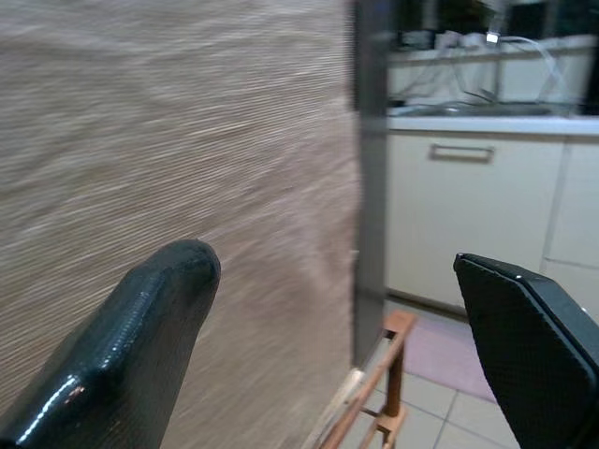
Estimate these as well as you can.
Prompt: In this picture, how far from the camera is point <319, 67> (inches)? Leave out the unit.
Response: 9.0

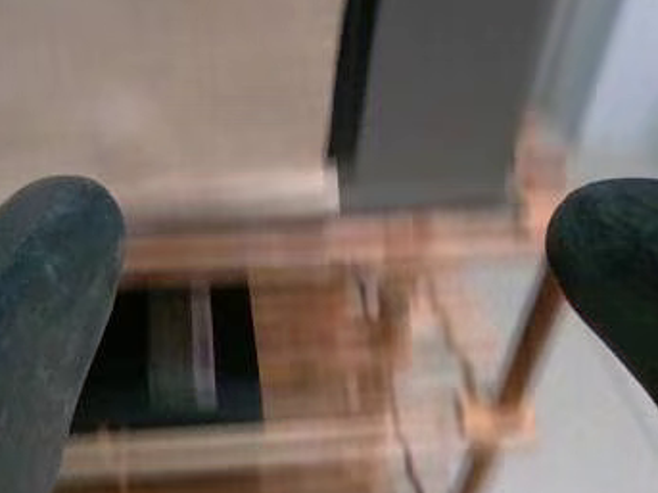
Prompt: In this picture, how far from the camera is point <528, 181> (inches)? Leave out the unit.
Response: 17.2

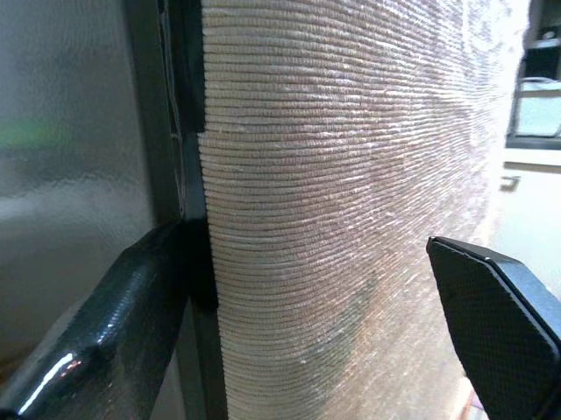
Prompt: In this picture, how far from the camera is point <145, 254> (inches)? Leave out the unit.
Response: 3.0

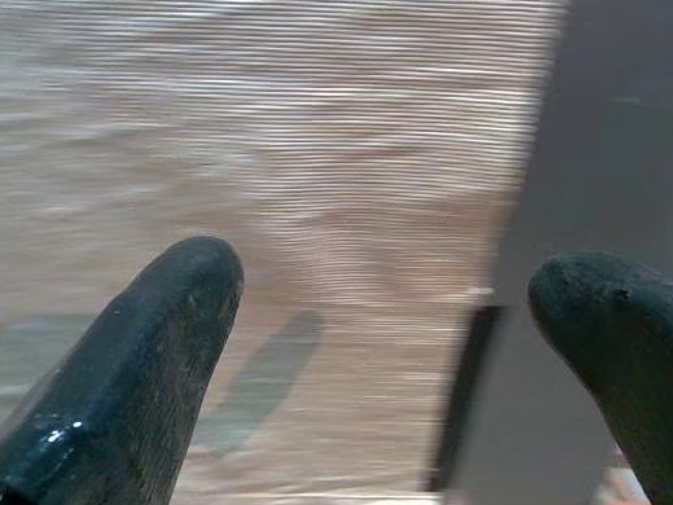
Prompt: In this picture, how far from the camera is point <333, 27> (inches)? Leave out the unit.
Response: 6.8

